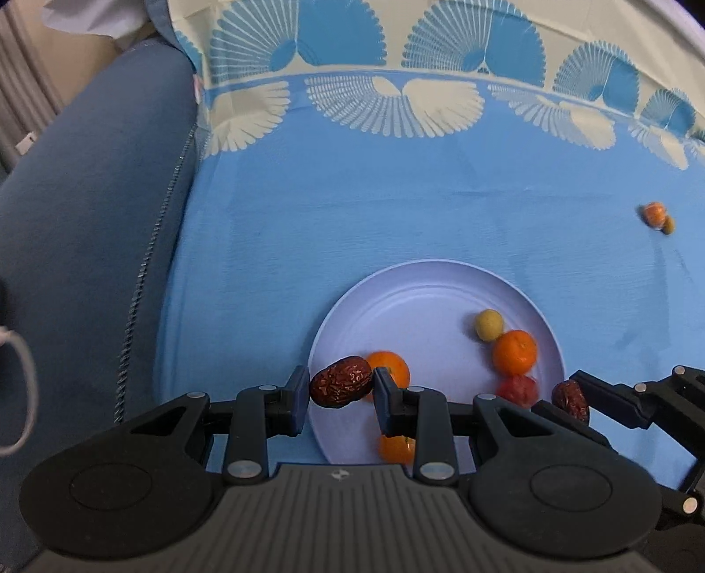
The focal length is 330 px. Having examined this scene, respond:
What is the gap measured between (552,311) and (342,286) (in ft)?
0.67

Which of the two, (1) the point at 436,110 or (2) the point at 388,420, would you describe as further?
(1) the point at 436,110

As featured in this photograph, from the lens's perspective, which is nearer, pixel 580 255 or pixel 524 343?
pixel 524 343

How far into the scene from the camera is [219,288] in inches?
11.57

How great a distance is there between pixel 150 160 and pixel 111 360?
0.688 ft

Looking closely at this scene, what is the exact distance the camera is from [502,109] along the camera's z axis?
421 mm

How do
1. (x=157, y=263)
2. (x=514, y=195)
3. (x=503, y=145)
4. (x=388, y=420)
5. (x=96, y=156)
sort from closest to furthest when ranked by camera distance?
1. (x=388, y=420)
2. (x=96, y=156)
3. (x=157, y=263)
4. (x=514, y=195)
5. (x=503, y=145)

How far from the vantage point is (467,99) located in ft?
1.41

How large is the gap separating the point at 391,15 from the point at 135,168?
1.383 feet

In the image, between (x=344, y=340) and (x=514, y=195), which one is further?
(x=514, y=195)

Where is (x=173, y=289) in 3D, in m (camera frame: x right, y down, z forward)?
(-0.163, -0.004, 0.285)

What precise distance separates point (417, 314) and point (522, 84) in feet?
1.68

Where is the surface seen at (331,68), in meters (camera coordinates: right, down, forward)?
(-0.019, -0.351, 0.424)

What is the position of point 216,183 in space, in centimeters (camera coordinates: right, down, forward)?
(-15.6, -13.6, 36.6)

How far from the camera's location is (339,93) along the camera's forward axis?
0.44 metres

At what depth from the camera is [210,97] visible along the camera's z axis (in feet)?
1.34

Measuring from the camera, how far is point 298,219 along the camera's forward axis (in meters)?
0.34

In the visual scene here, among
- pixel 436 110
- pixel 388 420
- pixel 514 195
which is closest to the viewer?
pixel 388 420

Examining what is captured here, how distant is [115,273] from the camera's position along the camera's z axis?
0.734 feet

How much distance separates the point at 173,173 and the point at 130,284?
164 mm

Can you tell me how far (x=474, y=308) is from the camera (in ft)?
0.87

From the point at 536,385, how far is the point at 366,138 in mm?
350

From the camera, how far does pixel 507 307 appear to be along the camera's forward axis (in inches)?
10.04
